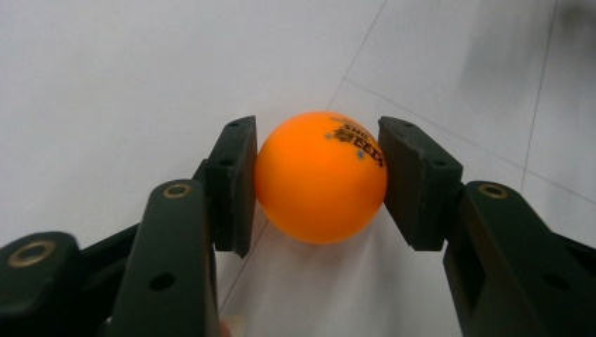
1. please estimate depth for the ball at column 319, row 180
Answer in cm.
Estimated at 8.2 cm.
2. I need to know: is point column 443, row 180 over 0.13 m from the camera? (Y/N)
N
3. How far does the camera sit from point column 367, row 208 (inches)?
Depth: 3.4 in.
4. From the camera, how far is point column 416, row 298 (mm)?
Roughly 109 mm.
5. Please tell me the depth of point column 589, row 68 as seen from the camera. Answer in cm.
I'd estimate 17.2 cm.
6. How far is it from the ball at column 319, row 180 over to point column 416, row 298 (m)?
Looks like 0.063 m.
